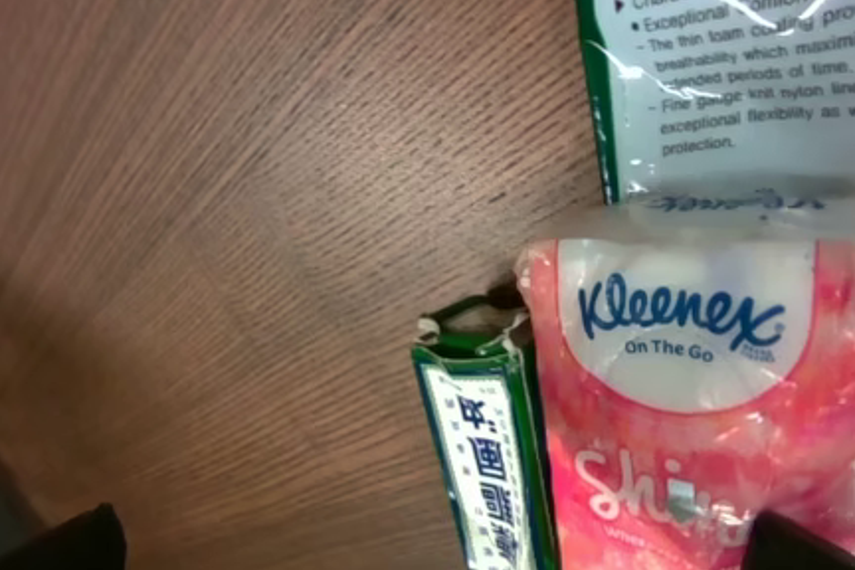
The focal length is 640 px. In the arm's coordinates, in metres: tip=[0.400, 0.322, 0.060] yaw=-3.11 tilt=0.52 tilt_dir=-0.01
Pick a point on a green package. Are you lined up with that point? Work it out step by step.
Green package: at (798, 72)
Spot straight below the gripper: (529, 420)
Offset right in the picture ≈ 0.033 m
Offset up in the picture ≈ 0.064 m
Picture right, in the arm's axes = (cos(yaw), sin(yaw)) = (cos(-3.11), sin(-3.11)) = (-1.000, -0.032)
Picture up, in the arm's axes = (-sin(yaw), cos(yaw)) = (0.032, -1.000)
Move = offset right × picture right + offset up × picture up = 0.033 × (-1.000, -0.032) + 0.064 × (0.032, -1.000) = (-0.031, -0.065) m
Target = tip + move = (0.400, 0.322) + (-0.031, -0.065) = (0.369, 0.257) m
Length of the move = √((-0.031)² + (-0.065)²) = 0.072 m
Lined up (within 0.02 m)? 0.072 ≥ 0.02, so no
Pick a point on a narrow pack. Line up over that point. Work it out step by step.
Narrow pack: at (487, 487)
Spot straight below the gripper: (529, 420)
Offset right in the picture ≈ -0.009 m
Offset up in the picture ≈ -0.021 m
Picture right, in the arm's axes = (cos(yaw), sin(yaw)) = (cos(-3.11), sin(-3.11)) = (-1.000, -0.032)
Picture up, in the arm's axes = (-sin(yaw), cos(yaw)) = (0.032, -1.000)
Move = offset right × picture right + offset up × picture up = -0.009 × (-1.000, -0.032) + (-0.021) × (0.032, -1.000) = (0.008, 0.021) m
Target = tip + move = (0.400, 0.322) + (0.008, 0.021) = (0.408, 0.343) m
Length of the move = √(0.008² + 0.021²) = 0.022 m
Lined up before moving (within 0.02 m)? 0.022 ≥ 0.02, so no
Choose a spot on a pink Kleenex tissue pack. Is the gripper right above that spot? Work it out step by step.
Pink Kleenex tissue pack: at (717, 428)
Spot straight below the gripper: (529, 420)
Offset right in the picture ≈ 0.033 m
Offset up in the picture ≈ 0.017 m
Picture right, in the arm's axes = (cos(yaw), sin(yaw)) = (cos(-3.11), sin(-3.11)) = (-1.000, -0.032)
Picture up, in the arm's axes = (-sin(yaw), cos(yaw)) = (0.032, -1.000)
Move = offset right × picture right + offset up × picture up = 0.033 × (-1.000, -0.032) + 0.017 × (0.032, -1.000) = (-0.032, -0.018) m
Target = tip + move = (0.400, 0.322) + (-0.032, -0.018) = (0.368, 0.304) m
Length of the move = √((-0.032)² + (-0.018)²) = 0.037 m
Lined up (within 0.02 m)? 0.037 ≥ 0.02, so no
